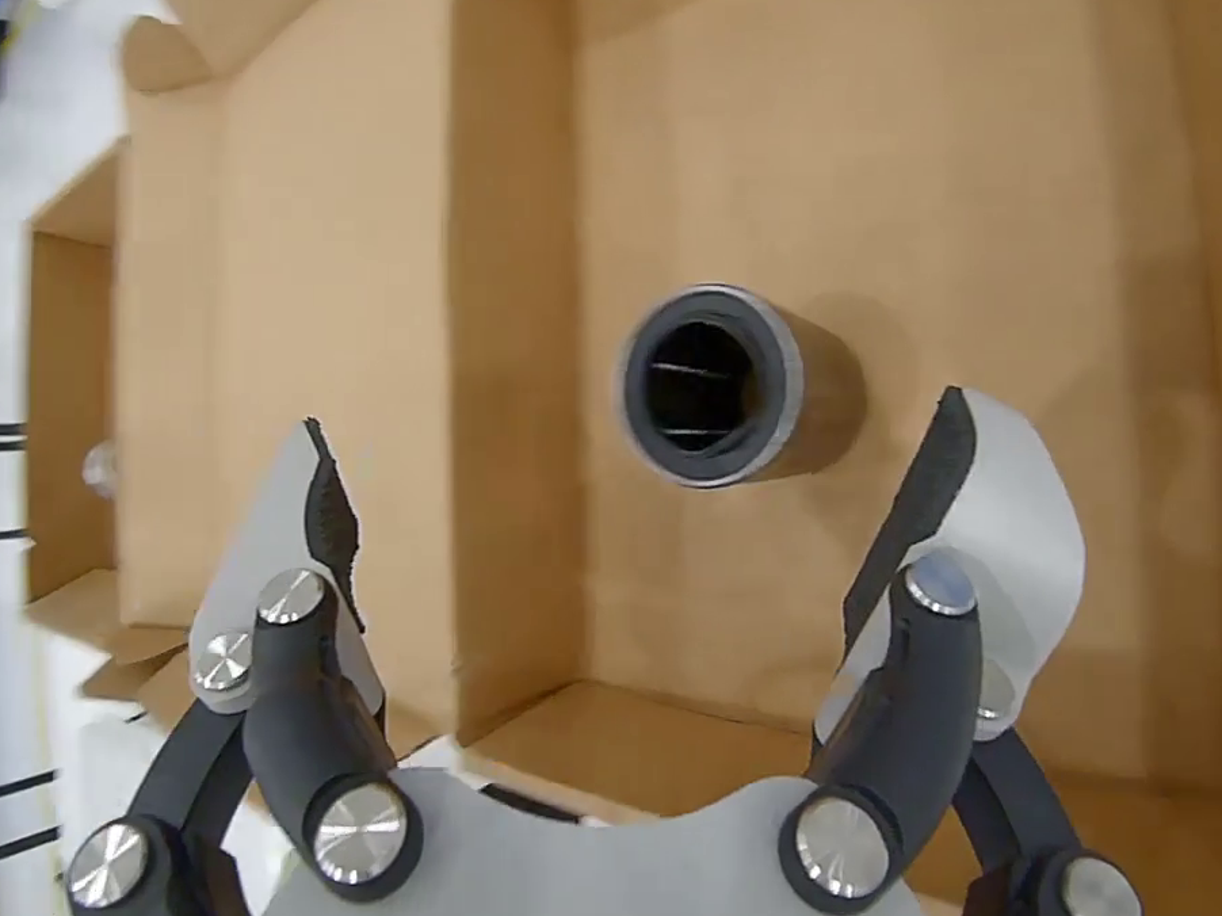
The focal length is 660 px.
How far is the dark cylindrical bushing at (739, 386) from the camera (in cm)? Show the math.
Physical size ≈ 4.5 cm
Edge pixels: (723, 284), (754, 478)
Size in pixels = √((754 − 723)² + (478 − 284)²) = 196 px
Depth = focal length × physical size / size in pixels = 660 × 4.5 / 196 = 15.2 cm
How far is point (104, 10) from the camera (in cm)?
245.2
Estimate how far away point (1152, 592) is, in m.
0.167
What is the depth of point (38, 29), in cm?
292.1
